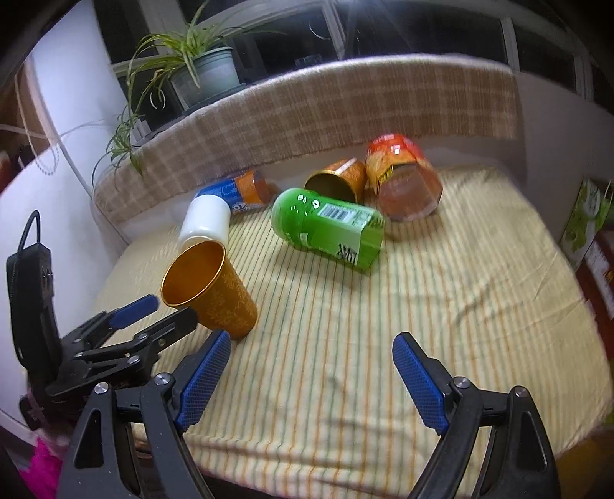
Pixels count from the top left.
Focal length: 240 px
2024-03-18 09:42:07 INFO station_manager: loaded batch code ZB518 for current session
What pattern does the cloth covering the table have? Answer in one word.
Stripes
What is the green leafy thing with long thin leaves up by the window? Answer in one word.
Plant
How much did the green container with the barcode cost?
I can't tell what it cost from the photo.
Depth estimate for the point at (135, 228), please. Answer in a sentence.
The distance between the lens and the point at (135, 228) is 49.7 centimeters.
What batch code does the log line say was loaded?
The log line says batch code ZB518 was loaded.
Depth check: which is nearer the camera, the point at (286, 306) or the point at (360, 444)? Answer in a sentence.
In the comparison between the point at (286, 306) and the point at (360, 444), the closer to the camera is the point at (360, 444).
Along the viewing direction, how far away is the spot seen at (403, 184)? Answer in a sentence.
The distance between the camera and the spot seen at (403, 184) comes out to 23.2 centimeters.
